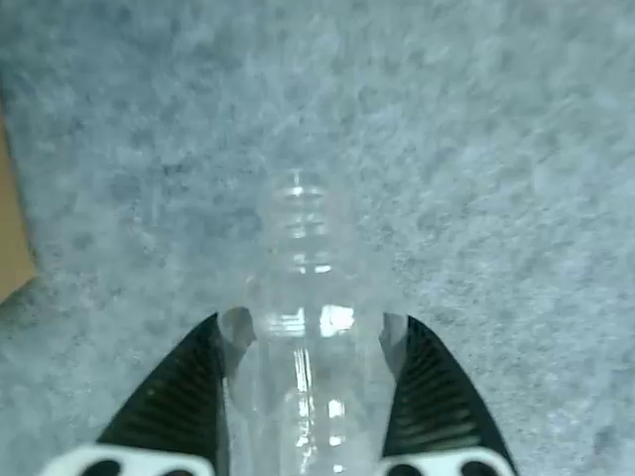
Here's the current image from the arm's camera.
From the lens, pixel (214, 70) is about 5 in away.
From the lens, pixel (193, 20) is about 5 in away.
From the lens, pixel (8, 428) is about 7 in away.
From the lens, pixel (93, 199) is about 6 in away.
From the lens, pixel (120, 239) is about 6 in away.
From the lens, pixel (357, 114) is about 5 in away.
